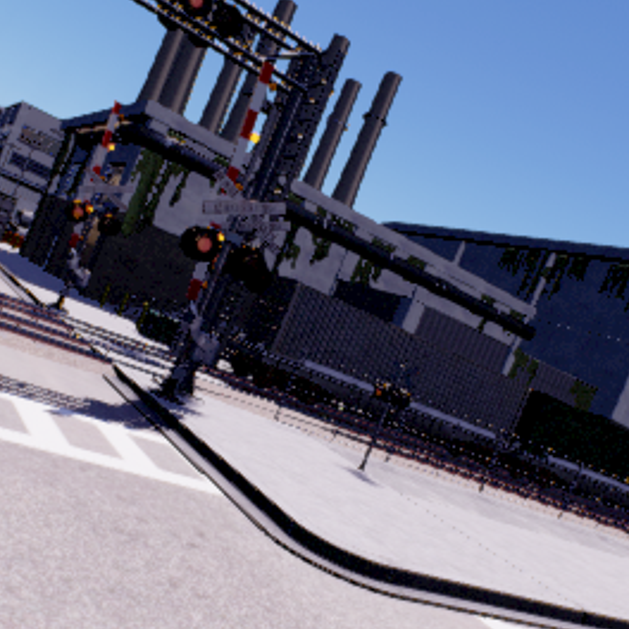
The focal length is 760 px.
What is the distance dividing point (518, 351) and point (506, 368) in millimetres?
1226

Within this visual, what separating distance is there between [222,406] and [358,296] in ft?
86.5

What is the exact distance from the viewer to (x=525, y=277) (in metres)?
57.5

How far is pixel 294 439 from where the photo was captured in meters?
18.5

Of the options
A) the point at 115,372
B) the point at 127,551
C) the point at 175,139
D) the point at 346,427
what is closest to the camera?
the point at 127,551

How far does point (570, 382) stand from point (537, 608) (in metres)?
38.2

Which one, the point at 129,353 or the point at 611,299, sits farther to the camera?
the point at 611,299

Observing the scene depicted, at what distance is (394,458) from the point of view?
76.8ft

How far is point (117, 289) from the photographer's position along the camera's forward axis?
136ft

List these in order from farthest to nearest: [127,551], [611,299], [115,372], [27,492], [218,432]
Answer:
[611,299]
[115,372]
[218,432]
[27,492]
[127,551]

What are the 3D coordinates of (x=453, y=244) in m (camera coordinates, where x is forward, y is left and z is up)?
(65.04, -11.76, 5.70)

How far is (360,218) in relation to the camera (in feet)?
154

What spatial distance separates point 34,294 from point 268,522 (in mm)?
21354

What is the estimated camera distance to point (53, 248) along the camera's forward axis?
161ft

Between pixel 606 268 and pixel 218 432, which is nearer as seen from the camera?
pixel 218 432

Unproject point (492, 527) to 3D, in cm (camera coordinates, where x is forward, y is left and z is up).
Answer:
(1725, -407, -494)

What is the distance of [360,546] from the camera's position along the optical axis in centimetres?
1049

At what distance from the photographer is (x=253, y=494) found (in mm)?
11503

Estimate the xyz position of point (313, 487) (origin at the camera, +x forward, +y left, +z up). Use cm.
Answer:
(1342, 2, -312)

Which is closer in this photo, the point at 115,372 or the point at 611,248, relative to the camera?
the point at 115,372

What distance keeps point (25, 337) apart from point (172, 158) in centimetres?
2385

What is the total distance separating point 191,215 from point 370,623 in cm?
3621

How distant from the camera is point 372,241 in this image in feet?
158
